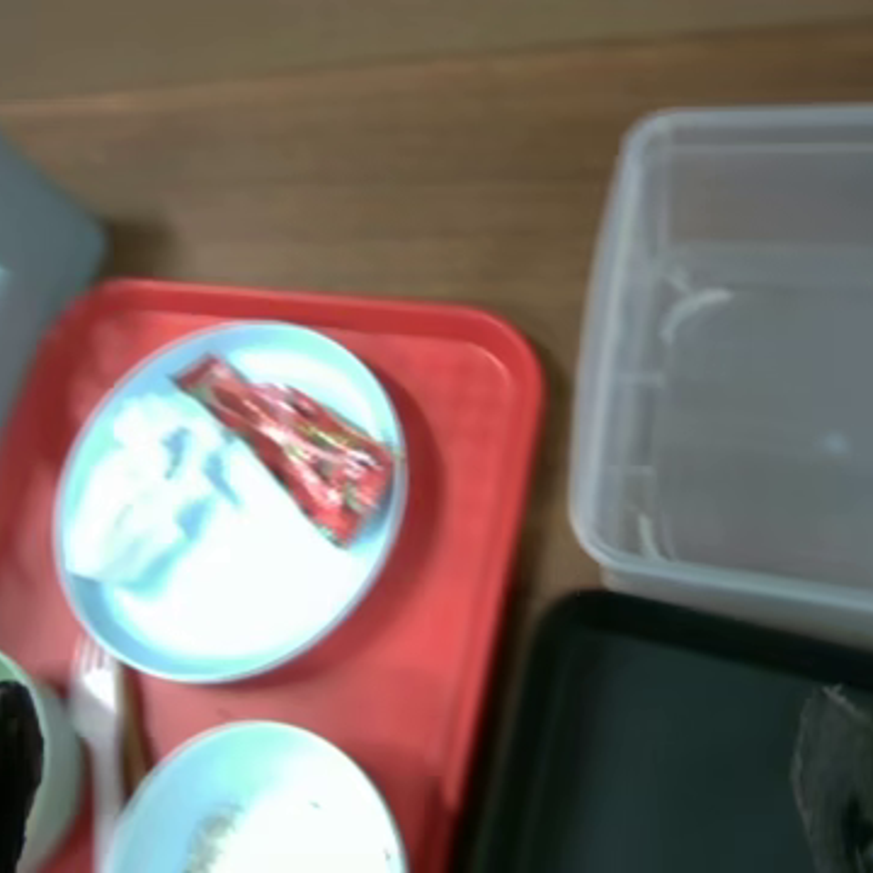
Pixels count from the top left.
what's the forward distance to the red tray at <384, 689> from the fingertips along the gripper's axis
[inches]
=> 7.8
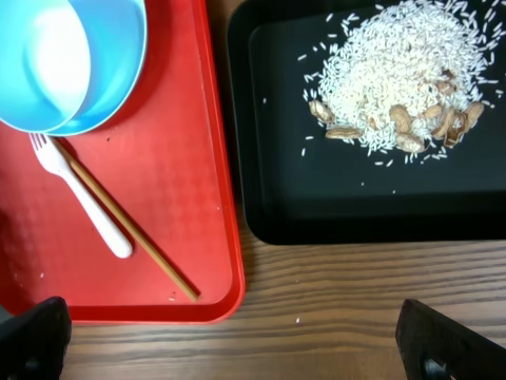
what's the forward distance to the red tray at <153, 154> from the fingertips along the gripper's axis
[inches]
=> 9.2
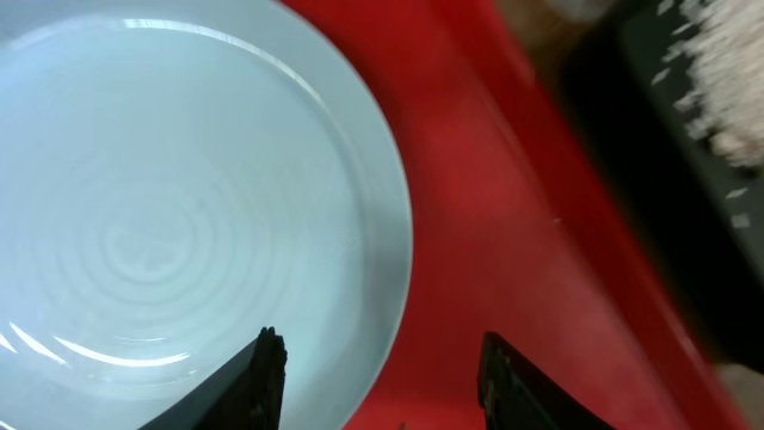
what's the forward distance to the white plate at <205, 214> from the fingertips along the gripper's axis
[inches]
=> 2.2
